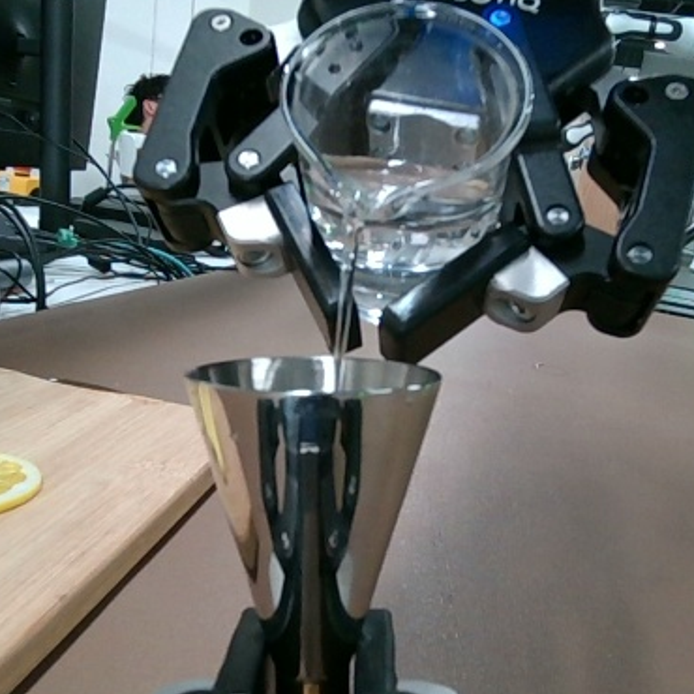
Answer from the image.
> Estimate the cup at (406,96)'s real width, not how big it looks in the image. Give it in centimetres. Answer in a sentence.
Width-wise, the cup at (406,96) comes in at 6.3 centimetres.
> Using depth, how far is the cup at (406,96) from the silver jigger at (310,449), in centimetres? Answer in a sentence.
The straight-line distance between the cup at (406,96) and the silver jigger at (310,449) is 11.8 centimetres.
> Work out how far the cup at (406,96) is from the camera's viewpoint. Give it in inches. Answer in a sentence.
From the lens, the cup at (406,96) is about 7.4 inches away.
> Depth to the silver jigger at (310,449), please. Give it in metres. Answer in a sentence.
The silver jigger at (310,449) appears at a camera distance of 0.106 metres.
